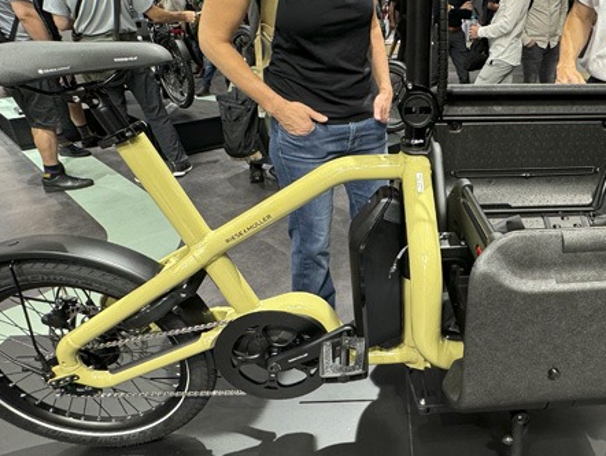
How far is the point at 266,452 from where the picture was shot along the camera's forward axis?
1529mm

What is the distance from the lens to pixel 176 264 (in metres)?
1.36

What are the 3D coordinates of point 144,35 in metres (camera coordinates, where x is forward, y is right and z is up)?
(4.36, -1.21, 1.53)

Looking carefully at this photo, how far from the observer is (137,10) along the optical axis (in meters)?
3.84

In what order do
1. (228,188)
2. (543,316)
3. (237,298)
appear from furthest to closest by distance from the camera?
(228,188) → (237,298) → (543,316)

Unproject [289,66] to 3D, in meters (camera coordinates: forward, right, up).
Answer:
(1.42, -0.02, 0.44)

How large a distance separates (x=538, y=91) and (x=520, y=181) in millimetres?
309

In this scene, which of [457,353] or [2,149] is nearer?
[457,353]

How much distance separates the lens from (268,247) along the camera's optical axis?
115 inches

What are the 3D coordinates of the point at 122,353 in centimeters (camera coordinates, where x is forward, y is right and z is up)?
(159, -51, -37)

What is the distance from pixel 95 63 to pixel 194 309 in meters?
0.64

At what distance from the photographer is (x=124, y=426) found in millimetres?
1596

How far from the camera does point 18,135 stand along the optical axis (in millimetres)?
5069

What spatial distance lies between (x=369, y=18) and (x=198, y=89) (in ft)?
20.5

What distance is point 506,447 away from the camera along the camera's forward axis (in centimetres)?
140

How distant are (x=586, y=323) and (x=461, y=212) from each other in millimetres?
445

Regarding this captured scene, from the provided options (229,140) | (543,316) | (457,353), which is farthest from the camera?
(229,140)

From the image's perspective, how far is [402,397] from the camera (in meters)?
1.64

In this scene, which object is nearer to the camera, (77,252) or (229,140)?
(77,252)

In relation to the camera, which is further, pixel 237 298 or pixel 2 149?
pixel 2 149

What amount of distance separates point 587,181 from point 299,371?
116 centimetres

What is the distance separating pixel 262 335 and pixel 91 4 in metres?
3.05

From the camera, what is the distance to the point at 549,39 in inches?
179
